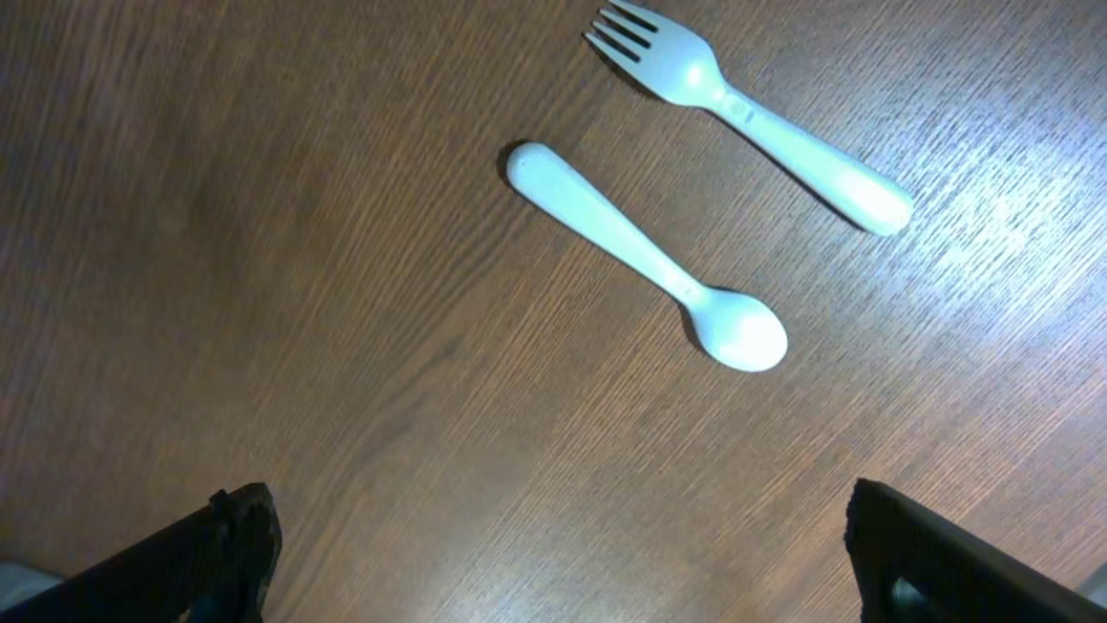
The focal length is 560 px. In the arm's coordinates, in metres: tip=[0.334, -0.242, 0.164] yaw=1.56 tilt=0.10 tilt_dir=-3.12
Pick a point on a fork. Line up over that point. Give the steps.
Fork: pixel (666, 57)
Spot straight below the gripper: (551, 262)
Offset right in the image: about 0.044 m
Offset up in the image: about 0.085 m
Image right, in the arm's axes = (cos(yaw), sin(yaw)) = (cos(1.56), sin(1.56)) = (0.011, 1.000)
Image up, in the arm's axes = (-sin(yaw), cos(yaw)) = (-1.000, 0.011)
Move = offset right * image right + offset up * image up = 0.044 * (0.011, 1.000) + 0.085 * (-1.000, 0.011) = (-0.085, 0.045) m
New position = tip + move = (0.334, -0.242) + (-0.085, 0.045) = (0.249, -0.197) m
Length of the move = sqrt((-0.085)^2 + 0.045^2) = 0.096 m
Already lined up (within 0.02 m)? 0.096 >= 0.02, so no
